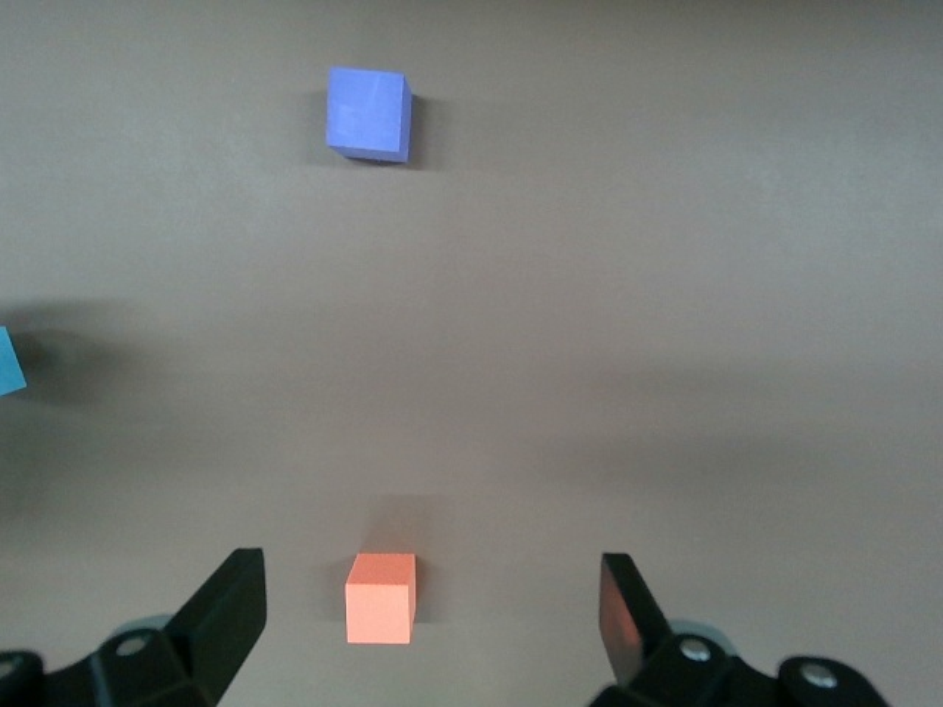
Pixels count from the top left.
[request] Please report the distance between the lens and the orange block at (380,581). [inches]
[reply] Approximately 21.5 inches.
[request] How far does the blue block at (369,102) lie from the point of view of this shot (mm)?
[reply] 460 millimetres, roughly.
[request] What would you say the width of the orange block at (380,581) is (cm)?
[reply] 6.4 centimetres wide.
